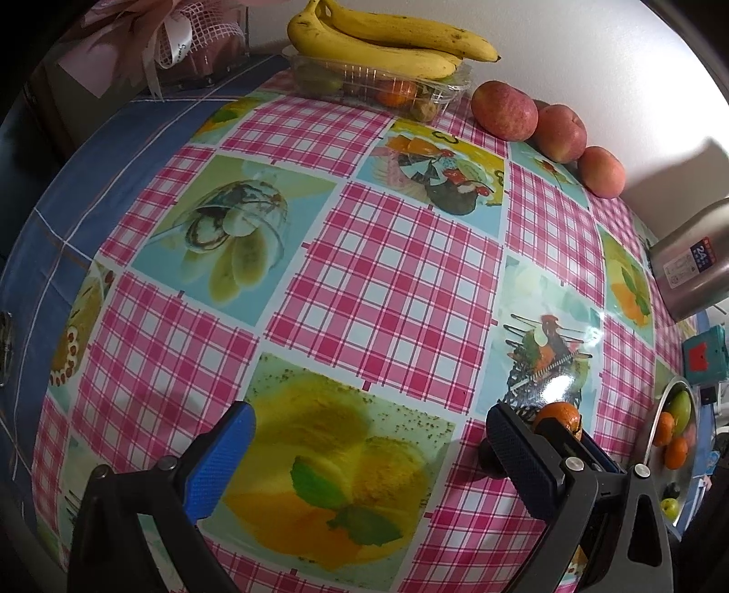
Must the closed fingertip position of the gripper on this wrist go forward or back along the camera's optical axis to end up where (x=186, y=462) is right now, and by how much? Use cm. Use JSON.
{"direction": "back", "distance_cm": 6.8}

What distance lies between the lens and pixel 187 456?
0.213ft

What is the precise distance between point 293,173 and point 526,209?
196mm

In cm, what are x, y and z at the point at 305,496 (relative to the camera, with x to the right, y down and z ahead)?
(-3.3, 9.1, 12.3)

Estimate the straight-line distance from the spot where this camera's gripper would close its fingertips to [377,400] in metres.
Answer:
0.02

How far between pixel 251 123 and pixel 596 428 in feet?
1.30

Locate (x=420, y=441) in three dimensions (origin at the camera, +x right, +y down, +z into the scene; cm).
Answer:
(2.8, 6.6, 14.1)

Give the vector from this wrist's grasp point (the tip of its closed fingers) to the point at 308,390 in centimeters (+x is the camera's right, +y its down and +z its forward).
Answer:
(-3.1, 0.2, 1.0)

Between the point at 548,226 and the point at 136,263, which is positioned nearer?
the point at 136,263

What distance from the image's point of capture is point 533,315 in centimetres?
17.5

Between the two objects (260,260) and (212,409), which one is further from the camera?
(260,260)

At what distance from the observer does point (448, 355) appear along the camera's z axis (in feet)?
0.52

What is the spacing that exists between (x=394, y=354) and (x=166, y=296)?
5.74 inches

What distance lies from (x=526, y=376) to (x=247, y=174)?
24.4 cm

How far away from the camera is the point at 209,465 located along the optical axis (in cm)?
6.7

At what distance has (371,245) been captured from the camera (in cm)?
17.1

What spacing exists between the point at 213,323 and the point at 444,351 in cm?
13.4

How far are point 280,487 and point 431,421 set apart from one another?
3.52 inches

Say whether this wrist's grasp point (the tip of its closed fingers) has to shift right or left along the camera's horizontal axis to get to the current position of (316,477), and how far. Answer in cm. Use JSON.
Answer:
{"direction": "left", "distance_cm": 2.7}

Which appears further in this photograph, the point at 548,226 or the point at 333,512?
the point at 548,226

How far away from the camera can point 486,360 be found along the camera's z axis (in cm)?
16.0

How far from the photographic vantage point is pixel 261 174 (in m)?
0.18

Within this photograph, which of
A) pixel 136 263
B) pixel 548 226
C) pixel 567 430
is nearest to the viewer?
pixel 567 430

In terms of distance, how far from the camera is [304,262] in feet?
0.53

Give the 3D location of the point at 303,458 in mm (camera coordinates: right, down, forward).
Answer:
(-34, 71, 129)

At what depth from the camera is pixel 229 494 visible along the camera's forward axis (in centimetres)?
11.6

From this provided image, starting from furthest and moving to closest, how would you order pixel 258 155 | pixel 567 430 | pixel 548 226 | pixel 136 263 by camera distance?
pixel 548 226
pixel 258 155
pixel 136 263
pixel 567 430
